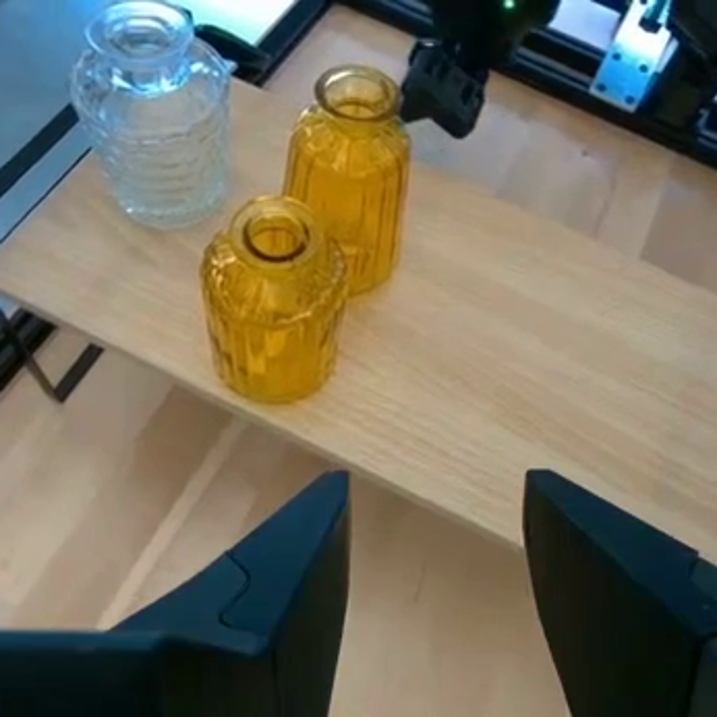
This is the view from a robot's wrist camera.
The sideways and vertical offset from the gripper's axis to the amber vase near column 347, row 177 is 22 mm to the left and 39 mm up.
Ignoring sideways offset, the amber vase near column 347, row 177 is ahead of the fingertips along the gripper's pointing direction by 209 mm.
